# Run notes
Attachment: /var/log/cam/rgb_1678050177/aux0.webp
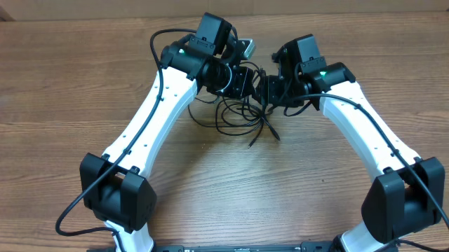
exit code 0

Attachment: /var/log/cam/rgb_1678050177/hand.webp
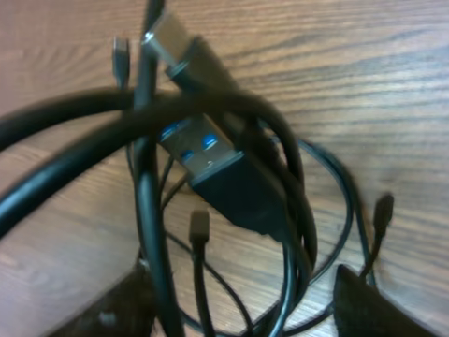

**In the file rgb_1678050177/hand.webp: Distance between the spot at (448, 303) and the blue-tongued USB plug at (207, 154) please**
0.209 meters

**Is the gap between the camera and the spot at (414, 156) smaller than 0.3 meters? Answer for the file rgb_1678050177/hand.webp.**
yes

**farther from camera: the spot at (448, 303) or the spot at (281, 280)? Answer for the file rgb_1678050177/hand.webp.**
the spot at (281, 280)

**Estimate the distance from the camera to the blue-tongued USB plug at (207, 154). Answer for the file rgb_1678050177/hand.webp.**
0.080 meters

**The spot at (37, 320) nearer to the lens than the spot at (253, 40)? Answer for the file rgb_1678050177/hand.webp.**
no

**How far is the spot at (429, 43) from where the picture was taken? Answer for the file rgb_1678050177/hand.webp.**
0.183 meters

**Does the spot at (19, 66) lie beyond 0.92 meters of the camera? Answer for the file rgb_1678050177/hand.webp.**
no

